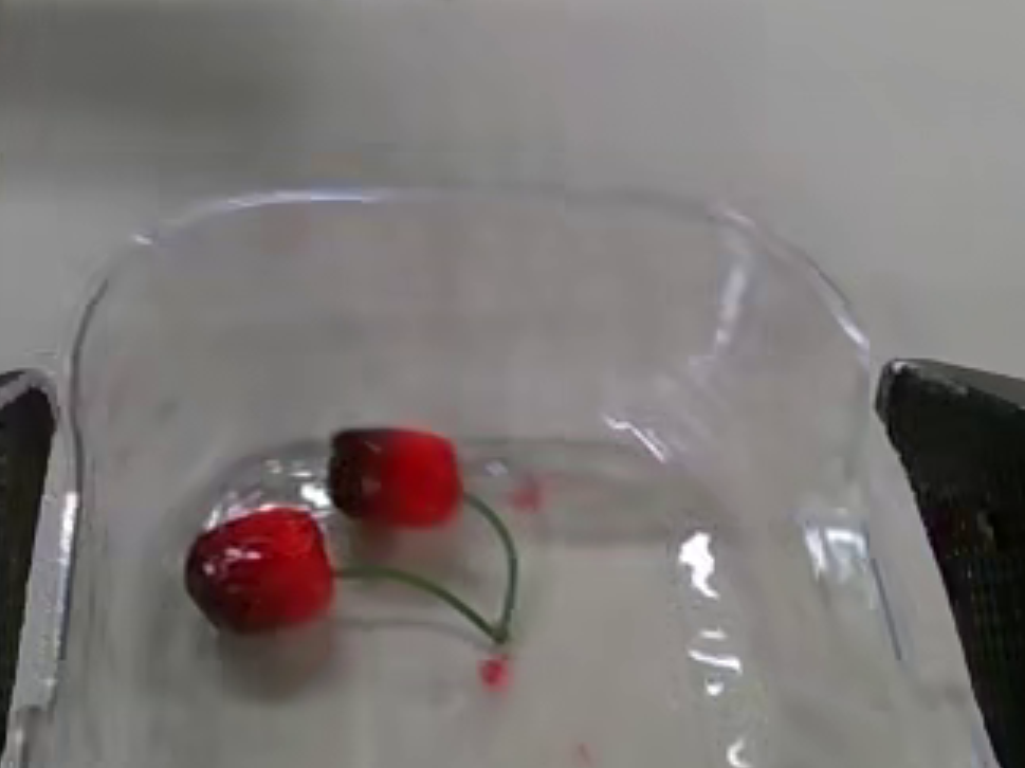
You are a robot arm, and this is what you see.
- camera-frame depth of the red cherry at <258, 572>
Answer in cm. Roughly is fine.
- 27 cm
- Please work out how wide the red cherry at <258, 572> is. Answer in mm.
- 30 mm
